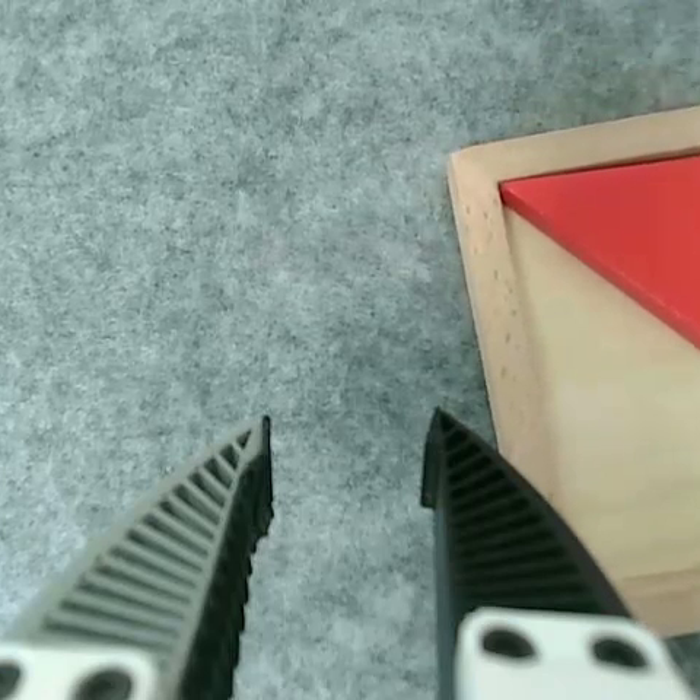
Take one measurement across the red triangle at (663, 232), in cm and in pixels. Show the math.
Physical span ~ 4.3 cm
Opposite edges: (654, 161), (678, 332)
Span in the image = sqrt((678 - 654)**2 + (332 - 161)**2) = 173 px
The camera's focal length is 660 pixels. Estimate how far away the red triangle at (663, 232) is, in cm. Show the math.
Distance = focal length * physical span / span in the image = 660 * 4.3 / 173 = 16.4 cm
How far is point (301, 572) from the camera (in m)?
0.168
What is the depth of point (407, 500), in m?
0.168
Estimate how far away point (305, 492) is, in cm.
16.9
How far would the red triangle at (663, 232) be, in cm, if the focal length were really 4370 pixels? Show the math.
Distance = focal length * physical span / span in the image = 4370 * 4.3 / 173 = 108.6 cm
